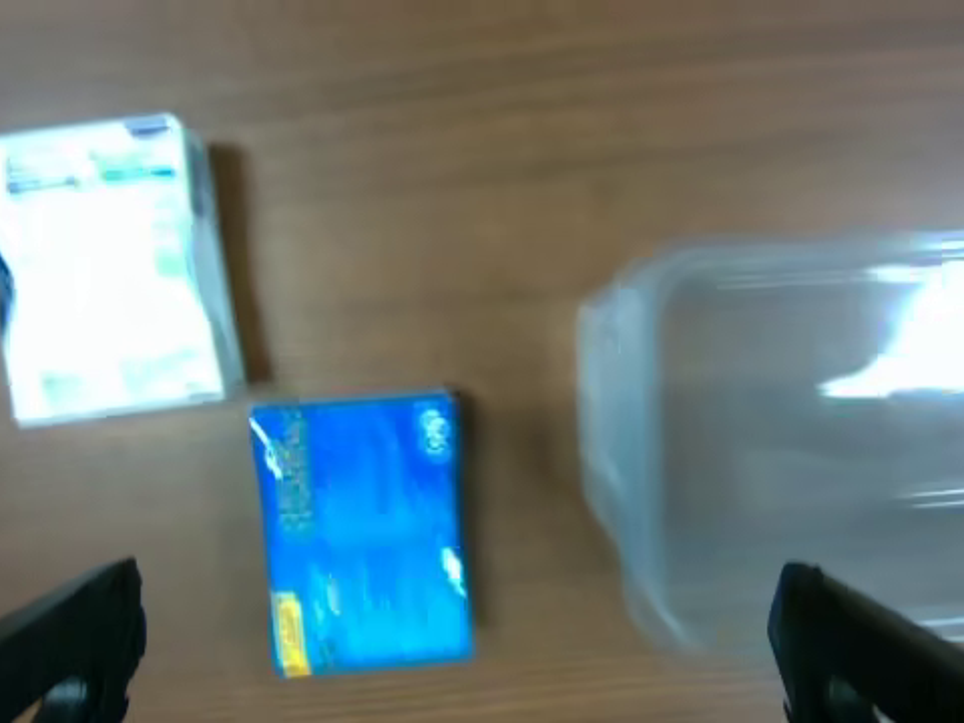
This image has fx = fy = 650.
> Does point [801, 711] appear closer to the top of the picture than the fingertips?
Nope.
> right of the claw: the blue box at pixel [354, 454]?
Nope.
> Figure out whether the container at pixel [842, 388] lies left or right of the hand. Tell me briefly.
Confirmed: right.
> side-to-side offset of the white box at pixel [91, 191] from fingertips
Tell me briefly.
Approximately 13.9 cm left.
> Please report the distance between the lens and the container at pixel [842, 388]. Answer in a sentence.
It's 30.8 cm away.
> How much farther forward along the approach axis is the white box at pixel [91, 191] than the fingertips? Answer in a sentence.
It's 17.6 cm.
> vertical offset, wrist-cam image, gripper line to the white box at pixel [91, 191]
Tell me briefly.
About 2.3 cm up.
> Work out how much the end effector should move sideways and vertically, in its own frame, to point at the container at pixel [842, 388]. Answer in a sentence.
It's 18.1 cm right and 7.4 cm down in the gripper's frame.
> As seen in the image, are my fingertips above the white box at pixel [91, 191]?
Nope.
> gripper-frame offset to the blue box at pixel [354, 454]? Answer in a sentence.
In the end effector's own frame, reaching the blue box at pixel [354, 454] takes a move of 4.4 cm left, 7.7 cm down and 15.0 cm forward.
